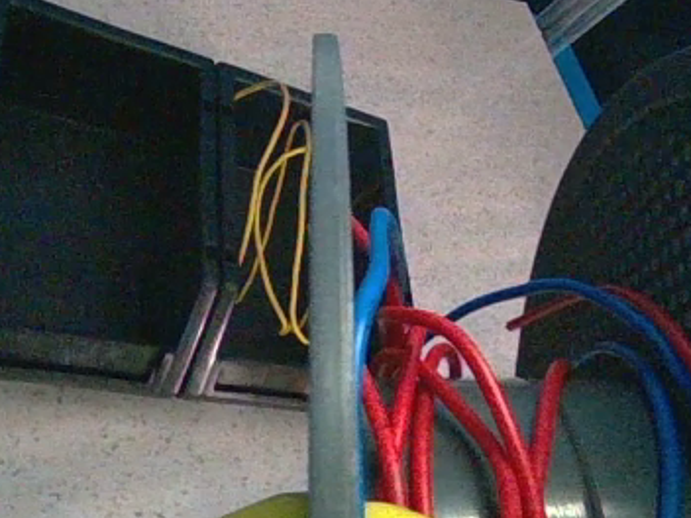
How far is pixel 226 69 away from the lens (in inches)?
16.77

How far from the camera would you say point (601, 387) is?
0.132m

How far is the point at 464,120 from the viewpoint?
68.5 centimetres

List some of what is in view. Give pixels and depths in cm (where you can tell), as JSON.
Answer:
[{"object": "yellow cable", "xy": [275, 212]}, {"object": "black two-compartment tray", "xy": [71, 212], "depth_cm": 41.8}]

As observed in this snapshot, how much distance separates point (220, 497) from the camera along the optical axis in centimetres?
40.2

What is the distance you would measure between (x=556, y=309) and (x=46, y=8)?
1.006 feet

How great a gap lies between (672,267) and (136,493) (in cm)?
31.6

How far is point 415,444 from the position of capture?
0.110 metres

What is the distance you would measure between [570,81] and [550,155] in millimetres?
164

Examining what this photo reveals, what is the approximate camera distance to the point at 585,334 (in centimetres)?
16.5

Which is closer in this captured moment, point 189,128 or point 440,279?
point 189,128

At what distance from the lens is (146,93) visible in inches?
16.83

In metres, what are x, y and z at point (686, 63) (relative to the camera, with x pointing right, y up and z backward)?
(0.056, 0.032, -0.126)

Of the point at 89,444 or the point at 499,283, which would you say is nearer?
the point at 89,444

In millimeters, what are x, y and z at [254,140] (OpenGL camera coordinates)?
(-54, 70, -453)

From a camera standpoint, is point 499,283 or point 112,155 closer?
point 112,155

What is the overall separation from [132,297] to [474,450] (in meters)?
0.333

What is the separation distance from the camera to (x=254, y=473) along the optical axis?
1.376 feet
